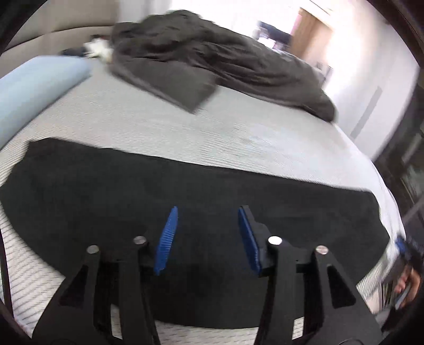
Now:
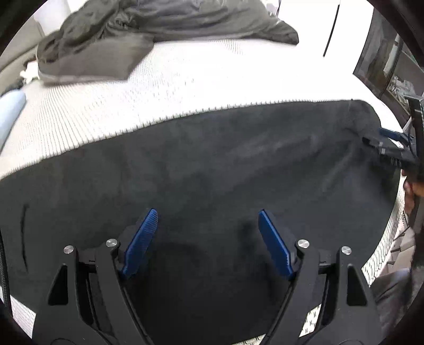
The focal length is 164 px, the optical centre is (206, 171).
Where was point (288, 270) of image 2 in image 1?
on the gripper
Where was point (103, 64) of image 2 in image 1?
[175, 86]
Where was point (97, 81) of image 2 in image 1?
[165, 100]
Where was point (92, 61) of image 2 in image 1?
[164, 77]
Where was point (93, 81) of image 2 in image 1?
[161, 97]
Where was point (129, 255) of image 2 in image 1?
on the gripper
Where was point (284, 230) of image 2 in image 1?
on the gripper
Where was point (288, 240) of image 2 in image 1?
on the gripper
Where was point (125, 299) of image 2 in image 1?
on the gripper
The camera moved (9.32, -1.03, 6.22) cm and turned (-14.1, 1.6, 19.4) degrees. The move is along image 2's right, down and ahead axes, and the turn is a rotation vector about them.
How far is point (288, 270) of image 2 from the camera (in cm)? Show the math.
Match in image 1: it moves with the camera, so can't triangulate
Depth by eye ≈ 6.0 cm
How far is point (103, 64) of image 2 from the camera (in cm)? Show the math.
Match in image 1: (175, 86)
Lens distortion: too large to triangulate
Depth by eye ≈ 35.0 cm
